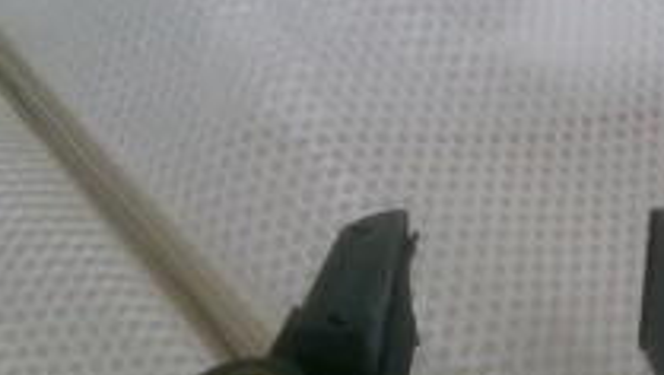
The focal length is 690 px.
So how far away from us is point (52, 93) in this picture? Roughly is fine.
about 224 millimetres
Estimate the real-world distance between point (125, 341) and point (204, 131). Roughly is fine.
about 58 millimetres
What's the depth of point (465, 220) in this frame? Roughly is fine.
about 162 millimetres
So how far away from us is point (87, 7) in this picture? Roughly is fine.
about 239 millimetres
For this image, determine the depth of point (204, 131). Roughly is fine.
about 196 millimetres
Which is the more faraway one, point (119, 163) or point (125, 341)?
point (119, 163)
